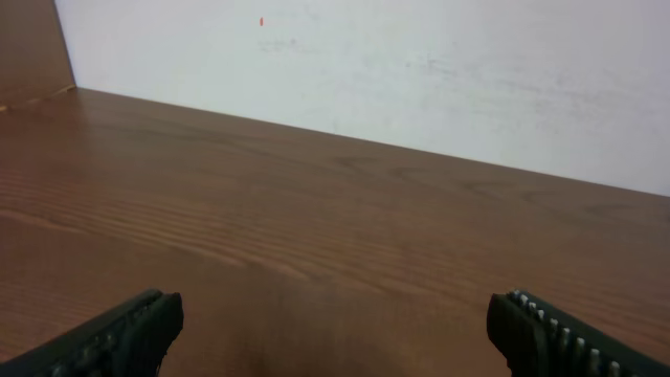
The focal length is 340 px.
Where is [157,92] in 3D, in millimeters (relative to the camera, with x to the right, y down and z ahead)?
(-330, -176, 619)

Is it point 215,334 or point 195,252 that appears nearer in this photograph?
point 215,334

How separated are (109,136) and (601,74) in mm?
751

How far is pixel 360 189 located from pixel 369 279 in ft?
0.544

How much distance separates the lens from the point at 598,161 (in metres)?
0.588

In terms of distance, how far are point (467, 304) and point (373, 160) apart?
287mm

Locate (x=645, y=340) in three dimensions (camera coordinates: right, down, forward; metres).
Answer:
(0.289, 0.143, 0.317)

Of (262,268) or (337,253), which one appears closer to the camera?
(262,268)

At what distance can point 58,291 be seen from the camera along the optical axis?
271 mm

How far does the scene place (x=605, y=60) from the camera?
510 mm

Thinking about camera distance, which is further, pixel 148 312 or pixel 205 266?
pixel 205 266

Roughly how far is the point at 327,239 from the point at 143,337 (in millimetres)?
295

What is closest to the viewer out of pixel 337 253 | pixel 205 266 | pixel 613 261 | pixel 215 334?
pixel 215 334

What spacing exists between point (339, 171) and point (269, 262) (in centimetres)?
21.3

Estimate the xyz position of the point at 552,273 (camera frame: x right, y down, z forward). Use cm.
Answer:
(24.2, 9.6, 38.0)

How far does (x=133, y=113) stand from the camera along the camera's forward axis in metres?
0.572

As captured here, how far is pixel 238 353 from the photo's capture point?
0.251 meters

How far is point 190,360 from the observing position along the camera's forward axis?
24.1 cm

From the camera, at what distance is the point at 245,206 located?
1.321 ft

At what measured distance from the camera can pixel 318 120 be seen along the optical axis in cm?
61.0

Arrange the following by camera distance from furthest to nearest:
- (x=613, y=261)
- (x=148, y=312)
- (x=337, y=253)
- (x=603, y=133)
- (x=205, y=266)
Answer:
(x=603, y=133) → (x=613, y=261) → (x=337, y=253) → (x=205, y=266) → (x=148, y=312)

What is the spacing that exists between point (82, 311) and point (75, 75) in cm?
55.3

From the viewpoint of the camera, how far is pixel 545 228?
45.7 cm
